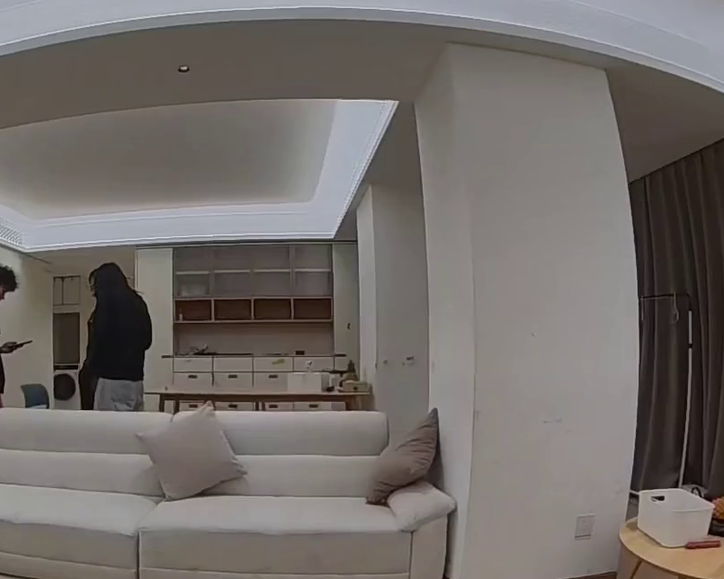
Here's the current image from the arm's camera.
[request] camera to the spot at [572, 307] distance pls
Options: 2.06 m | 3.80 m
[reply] 2.06 m
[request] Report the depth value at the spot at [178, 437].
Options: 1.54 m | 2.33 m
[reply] 2.33 m
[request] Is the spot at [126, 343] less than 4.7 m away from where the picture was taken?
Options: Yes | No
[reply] Yes
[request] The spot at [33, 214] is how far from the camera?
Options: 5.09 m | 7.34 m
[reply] 5.09 m
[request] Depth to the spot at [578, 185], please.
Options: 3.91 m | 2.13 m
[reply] 2.13 m
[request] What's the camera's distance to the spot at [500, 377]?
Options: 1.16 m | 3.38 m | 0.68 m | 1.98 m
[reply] 1.98 m
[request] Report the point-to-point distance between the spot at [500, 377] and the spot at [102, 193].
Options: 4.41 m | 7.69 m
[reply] 4.41 m
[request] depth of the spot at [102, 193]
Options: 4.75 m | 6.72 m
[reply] 4.75 m
